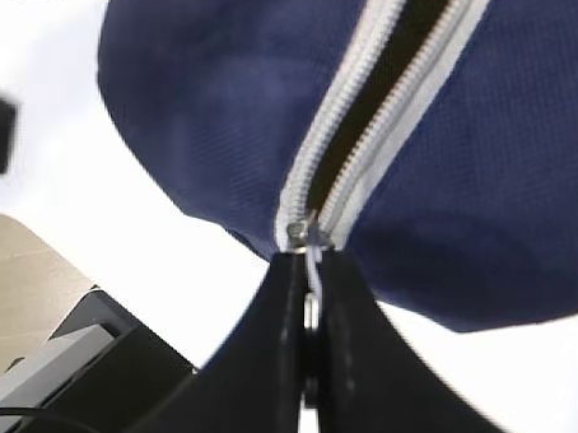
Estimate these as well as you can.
Let me know how far beyond point x=326, y=362 point x=120, y=159 sits along the viewing direction. (in cm)
=> ~26.8 centimetres
I need to know which is nearer the camera, point x=346, y=420 or point x=84, y=91.
=> point x=346, y=420
Tell me how far into the scene point x=37, y=103 sits, measured from the camera. (in cm)
=> ~37.1 centimetres
What's the camera depth reading for point x=115, y=134, in cm?
=> ~35.9 centimetres
What's the depth to point x=3, y=51, in cm?
=> ~37.7 centimetres
What's the as-the-crow-flies distance from point x=37, y=103 to point x=346, y=420, in cm?
=> ~34.9 centimetres
